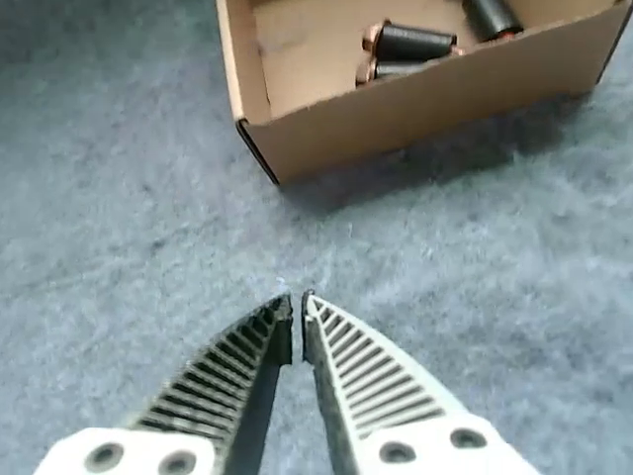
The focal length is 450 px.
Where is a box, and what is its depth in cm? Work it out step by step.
Pixel: (415, 104)
Endpoints: (228, 92), (585, 92)
Size in pixels = 585 - 228 = 357 px
True size ~ 15.2 cm
Depth = focal length * true size / size in pixels = 450 * 15.2 / 357 = 19.2 cm
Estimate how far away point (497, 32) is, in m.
0.201
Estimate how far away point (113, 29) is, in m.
0.308
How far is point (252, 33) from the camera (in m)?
0.247
